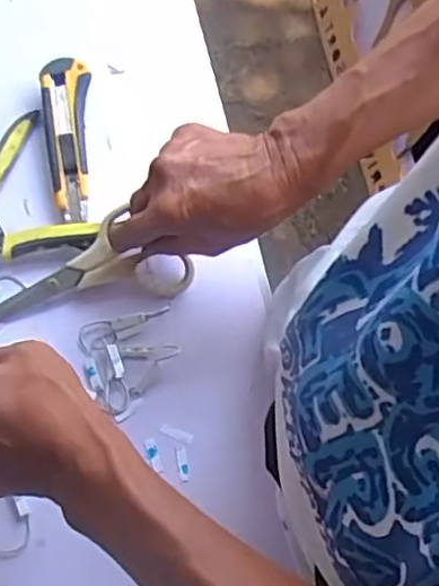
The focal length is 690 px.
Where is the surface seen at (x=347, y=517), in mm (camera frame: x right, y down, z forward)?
(59, 105, 319)

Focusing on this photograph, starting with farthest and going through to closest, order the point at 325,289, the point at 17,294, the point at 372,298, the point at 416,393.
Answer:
the point at 17,294
the point at 325,289
the point at 372,298
the point at 416,393

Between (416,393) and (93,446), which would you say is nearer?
(416,393)

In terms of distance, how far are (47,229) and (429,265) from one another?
341 mm

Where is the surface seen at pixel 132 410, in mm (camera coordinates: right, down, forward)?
(-64, 86, 501)

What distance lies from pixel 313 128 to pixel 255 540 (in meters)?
0.275

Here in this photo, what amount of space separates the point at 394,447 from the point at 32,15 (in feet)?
1.797

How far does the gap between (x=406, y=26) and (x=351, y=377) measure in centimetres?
24.0

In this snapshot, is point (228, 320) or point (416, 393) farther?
point (228, 320)

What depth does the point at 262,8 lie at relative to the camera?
1711mm

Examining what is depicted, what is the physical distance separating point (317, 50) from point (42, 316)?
133.6 centimetres

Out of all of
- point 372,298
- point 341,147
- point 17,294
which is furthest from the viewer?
point 17,294

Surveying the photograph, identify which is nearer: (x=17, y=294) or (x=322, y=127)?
(x=322, y=127)

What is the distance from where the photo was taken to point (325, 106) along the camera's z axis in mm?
443

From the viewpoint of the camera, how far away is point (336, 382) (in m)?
0.316

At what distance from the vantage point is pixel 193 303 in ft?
1.752

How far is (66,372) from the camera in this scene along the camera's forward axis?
35.8 cm

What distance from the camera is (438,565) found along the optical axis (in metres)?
0.263

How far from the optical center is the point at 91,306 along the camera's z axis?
0.526 m

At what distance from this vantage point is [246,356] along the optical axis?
0.519 m

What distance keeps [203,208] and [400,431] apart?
8.17 inches

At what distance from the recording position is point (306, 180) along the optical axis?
0.444 metres

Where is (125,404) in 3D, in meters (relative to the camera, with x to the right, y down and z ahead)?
(-0.069, 0.082, 0.501)
